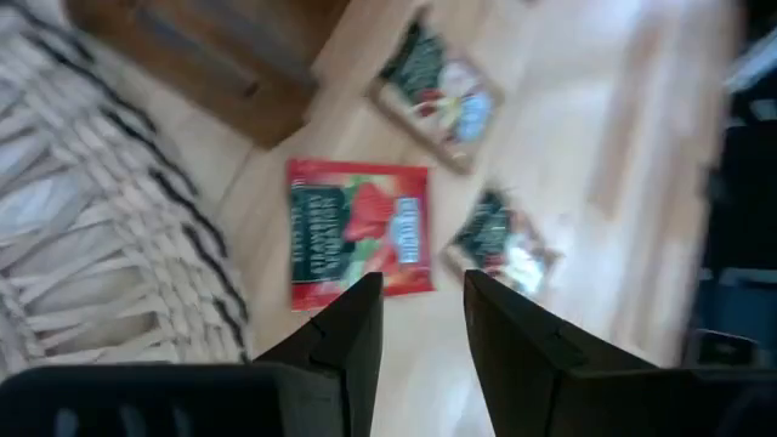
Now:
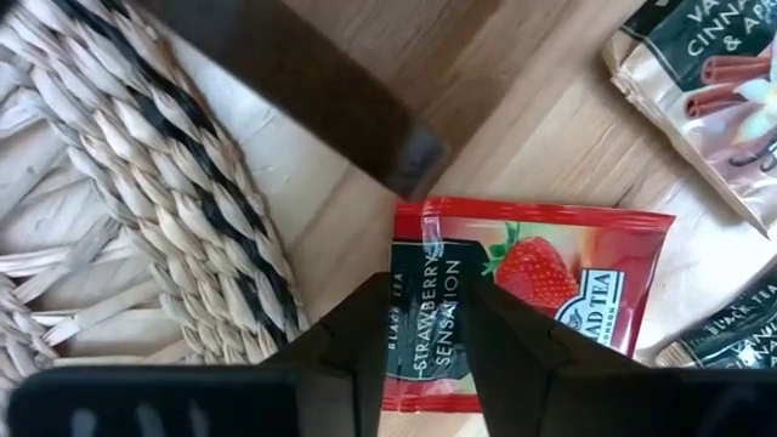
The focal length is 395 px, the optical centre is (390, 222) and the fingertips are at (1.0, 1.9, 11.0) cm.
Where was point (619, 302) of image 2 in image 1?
[417, 215]
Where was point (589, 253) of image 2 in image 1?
[396, 189]
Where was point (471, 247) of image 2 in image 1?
[334, 189]
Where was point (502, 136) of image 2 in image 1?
[330, 131]
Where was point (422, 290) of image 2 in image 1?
[311, 216]
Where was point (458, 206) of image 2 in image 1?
[321, 165]
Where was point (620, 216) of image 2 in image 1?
[405, 169]
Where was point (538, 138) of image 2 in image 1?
[352, 132]
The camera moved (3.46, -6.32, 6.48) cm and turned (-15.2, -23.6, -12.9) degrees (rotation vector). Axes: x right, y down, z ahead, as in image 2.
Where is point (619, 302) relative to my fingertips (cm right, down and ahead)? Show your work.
In image 1: (417, 215)
Lens distortion: small
Without the rotation = (417, 215) rotated by (15.2, 23.6, 12.9) degrees = (615, 127)
Disparity in y = 127 - 302 = -175 px
Pixels from centre = 127 - 222 = -95 px
Depth = (focal length × move down - pixels from centre × move ahead) / disparity = (395 × (-6.32) - (-95) × 6.48) / (-175) = (-2496.4 - (-615.6)) / (-175) = -1880.8 / (-175) = 10.7 cm
Right of the camera = (x - centre x) × depth / focal length = (619 - 390) × 10.7 / 395 = 6.2 cm
Down from the camera = (y - centre y) × depth / focal length = (302 - 222) × 10.7 / 395 = 2.2 cm
From the fingertips = (right, down, depth) - fingertips = (6.2, 2.2, 10.7) - (1.0, 1.9, 11.0) = (5.2, 0.3, -0.3) cm
Between the fingers? no
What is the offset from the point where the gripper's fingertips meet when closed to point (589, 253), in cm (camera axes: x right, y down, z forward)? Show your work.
In image 1: (396, 189)
Lens distortion: small
Without the rotation = (396, 189) rotated by (15.2, 23.6, 12.9) degrees = (598, 91)
Disparity in y = 91 - 253 = -162 px
Pixels from centre = 91 - 222 = -131 px
Depth = (focal length × move down - pixels from centre × move ahead) / disparity = (395 × (-6.32) - (-131) × 6.48) / (-162) = (-2496.4 - (-848.88)) / (-162) = -1647.52 / (-162) = 10.2 cm
Right of the camera = (x - centre x) × depth / focal length = (589 - 390) × 10.2 / 395 = 5.1 cm
Down from the camera = (y - centre y) × depth / focal length = (253 - 222) × 10.2 / 395 = 0.8 cm
From the fingertips = (right, down, depth) - fingertips = (5.1, 0.8, 10.2) - (1.0, 1.9, 11.0) = (4.1, -1.1, -0.8) cm
Between the fingers? maybe
